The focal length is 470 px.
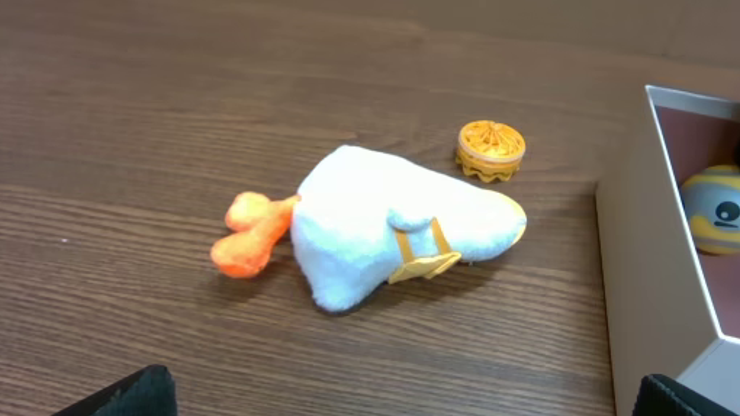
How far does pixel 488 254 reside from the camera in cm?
25.9

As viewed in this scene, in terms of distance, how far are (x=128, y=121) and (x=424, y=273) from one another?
0.289m

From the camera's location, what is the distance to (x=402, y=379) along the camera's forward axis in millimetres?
237

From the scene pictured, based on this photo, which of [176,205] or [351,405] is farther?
[176,205]

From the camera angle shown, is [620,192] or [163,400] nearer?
[163,400]

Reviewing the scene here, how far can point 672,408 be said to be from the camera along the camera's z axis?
77 mm

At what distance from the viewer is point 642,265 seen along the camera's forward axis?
227 millimetres

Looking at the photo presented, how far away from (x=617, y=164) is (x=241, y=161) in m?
0.270

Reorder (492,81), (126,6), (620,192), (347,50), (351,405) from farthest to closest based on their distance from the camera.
(126,6) > (347,50) > (492,81) > (620,192) > (351,405)

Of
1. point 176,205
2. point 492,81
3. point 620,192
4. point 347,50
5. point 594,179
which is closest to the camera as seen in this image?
point 620,192

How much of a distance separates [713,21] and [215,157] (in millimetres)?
545

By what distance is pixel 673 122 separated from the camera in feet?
0.999

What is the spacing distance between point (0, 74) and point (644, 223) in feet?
1.749

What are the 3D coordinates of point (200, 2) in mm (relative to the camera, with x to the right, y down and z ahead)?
(-201, -247, 588)

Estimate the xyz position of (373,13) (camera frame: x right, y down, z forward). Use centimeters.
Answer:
(0.5, -23.4, 57.5)

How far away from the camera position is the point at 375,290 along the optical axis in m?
0.278

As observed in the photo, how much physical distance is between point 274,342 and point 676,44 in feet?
1.822

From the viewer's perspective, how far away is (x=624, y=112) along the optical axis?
438mm

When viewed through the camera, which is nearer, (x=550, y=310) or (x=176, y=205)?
(x=550, y=310)

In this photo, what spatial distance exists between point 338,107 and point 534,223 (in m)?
0.202

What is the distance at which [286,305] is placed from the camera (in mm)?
270

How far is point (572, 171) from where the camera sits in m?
0.368

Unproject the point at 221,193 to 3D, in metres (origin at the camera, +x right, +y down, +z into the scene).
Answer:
(-0.103, -0.010, 0.339)
